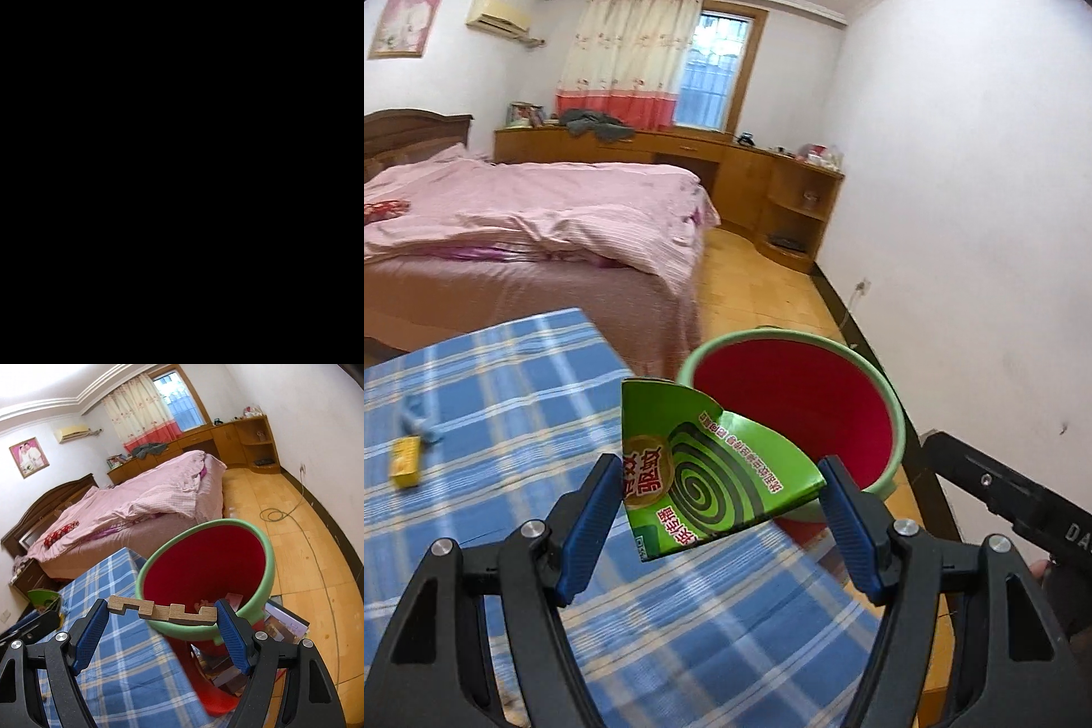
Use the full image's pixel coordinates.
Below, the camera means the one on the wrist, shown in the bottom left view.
**I want the one farther from the camera, the pink-covered bed near column 153, row 498 or the spot at pixel column 58, row 560. Reply in plain English.**
Of the pink-covered bed near column 153, row 498 and the spot at pixel column 58, row 560, the one with the larger depth is the spot at pixel column 58, row 560.

**Tell me by how much the spot at pixel column 56, row 527 is farther from the camera than the spot at pixel column 49, row 628. I need it in metres. Reply in plain English.**
From the viewpoint, the spot at pixel column 56, row 527 is farther than the spot at pixel column 49, row 628 by approximately 1.618 m.

**Say how far the pink-covered bed near column 153, row 498 is from the spot at pixel column 56, row 527. I need it in metres. Reply in plain English.**
Measured in 3D, the distance from the pink-covered bed near column 153, row 498 to the spot at pixel column 56, row 527 is 1.657 m.

**The spot at pixel column 275, row 645 — depth, in metres? Reply in plain English.**
The spot at pixel column 275, row 645 is at a depth of 0.066 m.

**whats closer to the camera the spot at pixel column 139, row 447 or the spot at pixel column 109, row 697
Reply in plain English.**
Comparing how far the spot at pixel column 139, row 447 and the spot at pixel column 109, row 697 are from the camera, the nearer is the spot at pixel column 109, row 697.

**does the camera sit more than 0.9 m from the spot at pixel column 183, row 472**
yes

